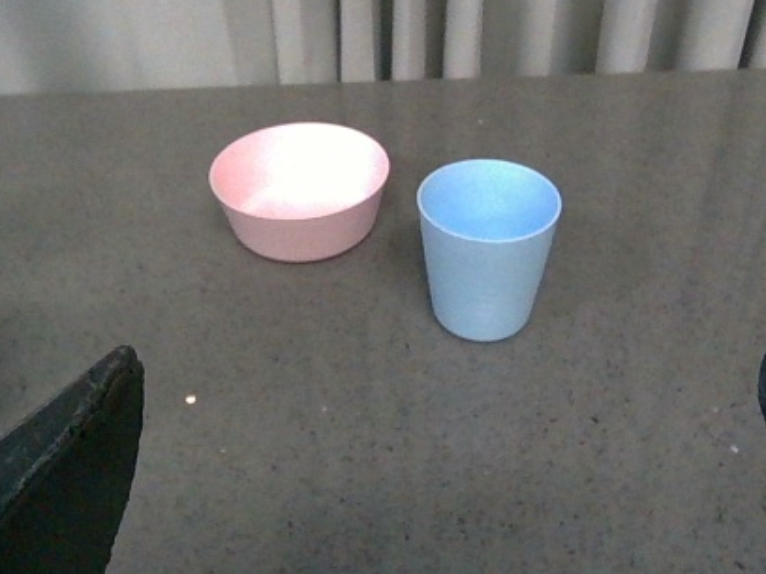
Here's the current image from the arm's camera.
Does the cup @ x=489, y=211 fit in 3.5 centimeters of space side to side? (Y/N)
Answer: N
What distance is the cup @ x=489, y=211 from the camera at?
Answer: 45 centimeters
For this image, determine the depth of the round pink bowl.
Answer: 56 centimeters
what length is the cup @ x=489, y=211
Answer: 10 centimeters
